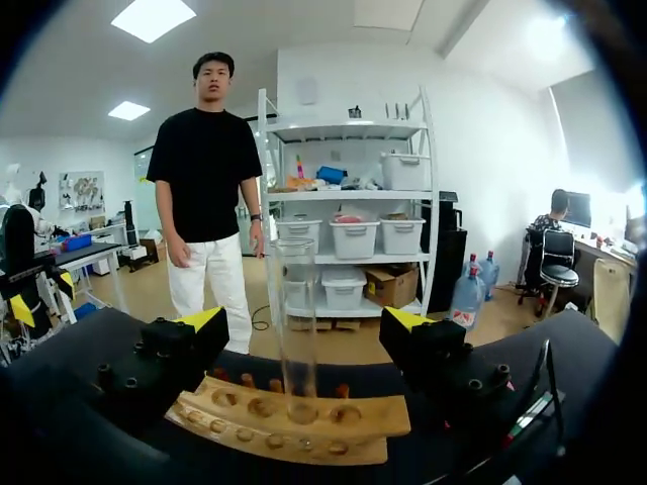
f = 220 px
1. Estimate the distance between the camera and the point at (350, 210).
About 1.25 m from the camera.
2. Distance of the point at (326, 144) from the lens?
1.72 m or so.
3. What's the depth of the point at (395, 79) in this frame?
1.46 m or so.
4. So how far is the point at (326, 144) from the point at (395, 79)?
~0.96 m
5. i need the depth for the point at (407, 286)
Maybe 1.40 m.
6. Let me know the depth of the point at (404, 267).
Around 1.48 m.
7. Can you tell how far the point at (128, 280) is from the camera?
Approximately 2.23 m.
